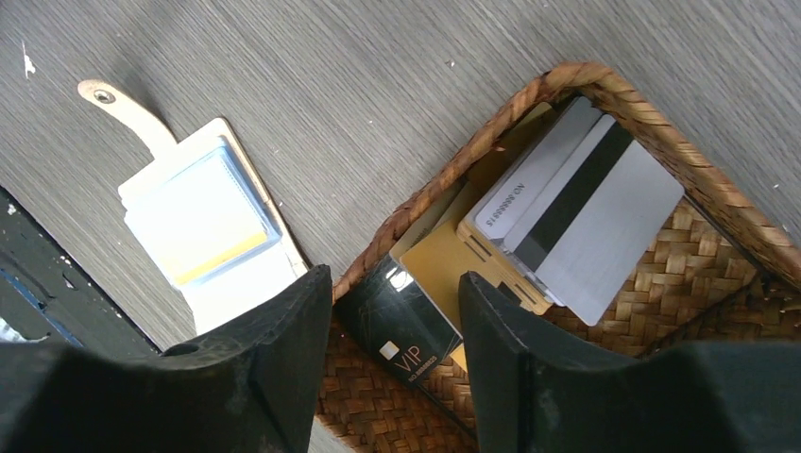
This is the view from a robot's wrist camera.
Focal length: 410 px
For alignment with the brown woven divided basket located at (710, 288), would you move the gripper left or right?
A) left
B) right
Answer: B
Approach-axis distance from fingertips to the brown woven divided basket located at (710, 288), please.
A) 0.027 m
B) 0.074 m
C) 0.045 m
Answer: A
